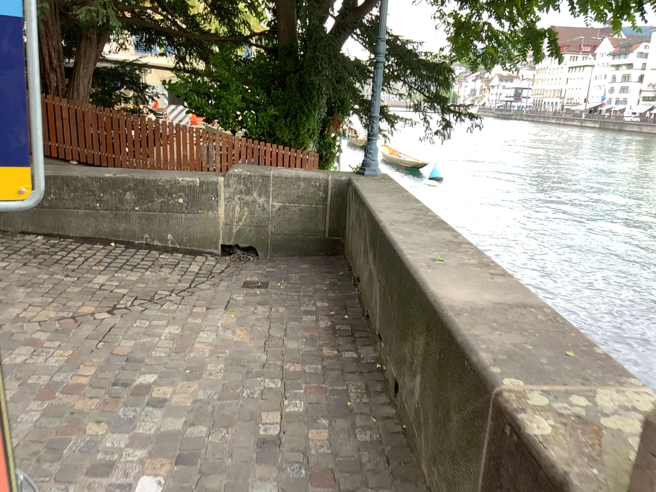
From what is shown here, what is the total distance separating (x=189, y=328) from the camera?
11.1ft

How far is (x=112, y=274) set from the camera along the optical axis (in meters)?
4.31

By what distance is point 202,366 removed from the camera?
114 inches

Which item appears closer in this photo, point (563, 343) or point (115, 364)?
point (563, 343)

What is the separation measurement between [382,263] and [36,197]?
2.03m

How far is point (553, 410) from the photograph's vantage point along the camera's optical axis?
51.9 inches

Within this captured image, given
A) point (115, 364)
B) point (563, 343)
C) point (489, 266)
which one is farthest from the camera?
point (115, 364)

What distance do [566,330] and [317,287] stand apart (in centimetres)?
274

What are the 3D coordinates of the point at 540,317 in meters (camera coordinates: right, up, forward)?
(0.76, -0.25, 1.90)

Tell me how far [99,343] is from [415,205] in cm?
225

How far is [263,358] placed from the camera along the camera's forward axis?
3035 millimetres

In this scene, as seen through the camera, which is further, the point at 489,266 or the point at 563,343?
the point at 489,266

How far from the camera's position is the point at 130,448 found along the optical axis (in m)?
2.18

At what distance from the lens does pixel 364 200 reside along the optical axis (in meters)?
4.14

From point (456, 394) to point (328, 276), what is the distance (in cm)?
304

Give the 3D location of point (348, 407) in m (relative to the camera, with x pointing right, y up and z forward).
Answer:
(0.12, -0.76, 2.59)

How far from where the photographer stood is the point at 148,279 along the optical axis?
14.0ft

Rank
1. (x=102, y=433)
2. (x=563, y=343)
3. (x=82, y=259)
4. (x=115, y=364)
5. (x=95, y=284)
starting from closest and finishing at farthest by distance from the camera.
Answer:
(x=563, y=343), (x=102, y=433), (x=115, y=364), (x=95, y=284), (x=82, y=259)

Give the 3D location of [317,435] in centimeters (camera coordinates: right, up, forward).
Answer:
(-2, -81, 234)

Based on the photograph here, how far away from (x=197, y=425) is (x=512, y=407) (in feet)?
4.85

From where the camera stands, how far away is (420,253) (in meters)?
2.63

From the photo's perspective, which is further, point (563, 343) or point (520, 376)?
point (563, 343)

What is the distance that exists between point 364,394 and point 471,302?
3.13 feet
